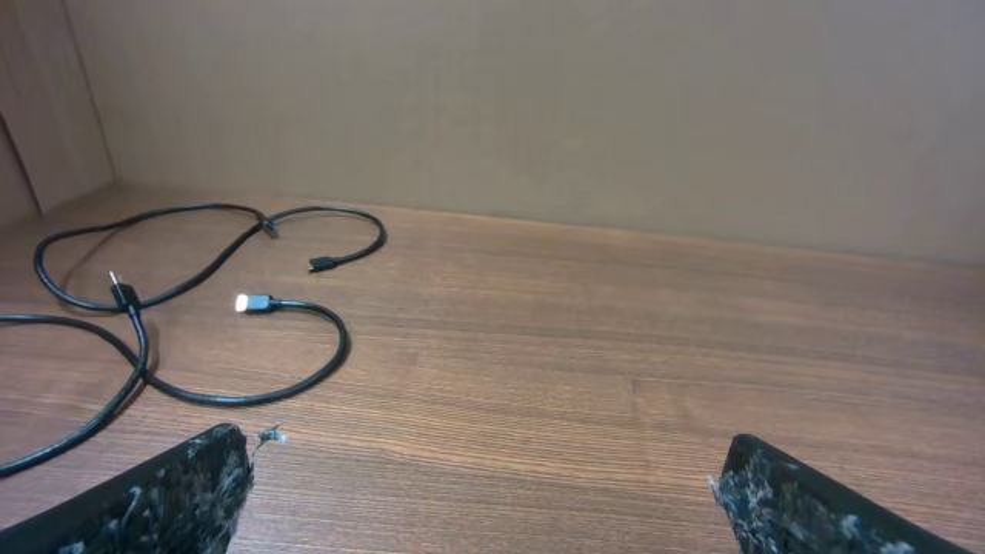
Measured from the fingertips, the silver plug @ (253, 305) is thirty-seven centimetres away.
